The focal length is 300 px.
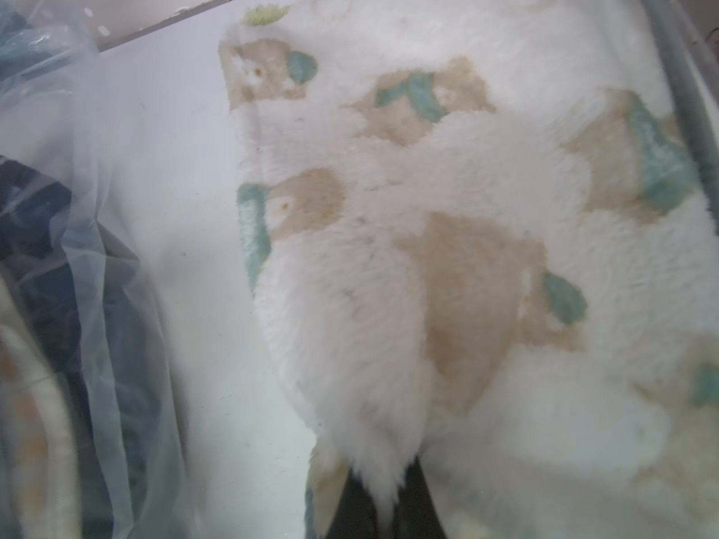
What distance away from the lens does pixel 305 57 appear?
146 millimetres

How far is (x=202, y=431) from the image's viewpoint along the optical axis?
213mm

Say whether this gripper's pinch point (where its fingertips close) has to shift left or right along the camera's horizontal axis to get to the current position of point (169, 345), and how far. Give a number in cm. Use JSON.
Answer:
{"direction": "left", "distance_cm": 14.3}

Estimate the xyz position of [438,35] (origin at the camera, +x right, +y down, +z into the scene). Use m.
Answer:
(0.036, -0.097, 0.132)

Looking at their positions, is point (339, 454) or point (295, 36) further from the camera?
point (295, 36)

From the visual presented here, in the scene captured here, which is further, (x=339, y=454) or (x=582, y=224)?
(x=582, y=224)

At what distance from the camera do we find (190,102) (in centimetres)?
26.7

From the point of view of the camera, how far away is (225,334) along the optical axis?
0.22 m

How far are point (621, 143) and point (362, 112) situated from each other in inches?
4.15

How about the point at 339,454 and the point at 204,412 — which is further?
the point at 204,412

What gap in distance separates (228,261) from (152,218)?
0.249 feet

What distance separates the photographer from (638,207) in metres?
0.11

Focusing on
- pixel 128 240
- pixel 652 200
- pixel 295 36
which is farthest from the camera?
pixel 128 240

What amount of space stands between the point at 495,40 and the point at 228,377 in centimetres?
23.7

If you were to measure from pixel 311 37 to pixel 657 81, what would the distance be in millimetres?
150

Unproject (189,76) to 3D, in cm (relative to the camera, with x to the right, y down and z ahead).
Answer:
(-14.7, -15.7, 27.3)

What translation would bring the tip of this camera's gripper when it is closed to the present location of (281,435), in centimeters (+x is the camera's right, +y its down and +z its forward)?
(-5.8, 5.3, 10.9)

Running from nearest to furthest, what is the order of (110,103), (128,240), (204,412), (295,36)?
(295,36), (204,412), (128,240), (110,103)

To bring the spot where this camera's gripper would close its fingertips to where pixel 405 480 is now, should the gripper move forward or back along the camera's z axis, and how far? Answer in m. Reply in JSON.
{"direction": "back", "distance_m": 0.025}

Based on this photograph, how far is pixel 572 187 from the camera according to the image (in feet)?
0.37

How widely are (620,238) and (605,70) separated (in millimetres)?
63

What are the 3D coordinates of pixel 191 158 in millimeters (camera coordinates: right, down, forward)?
(-135, -84, 255)

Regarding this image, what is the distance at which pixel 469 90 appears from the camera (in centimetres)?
12.7

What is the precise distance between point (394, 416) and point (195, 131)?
0.884ft

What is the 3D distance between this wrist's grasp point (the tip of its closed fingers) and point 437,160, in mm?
100

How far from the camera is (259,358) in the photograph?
0.21 meters

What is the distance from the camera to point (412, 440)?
0.266 feet
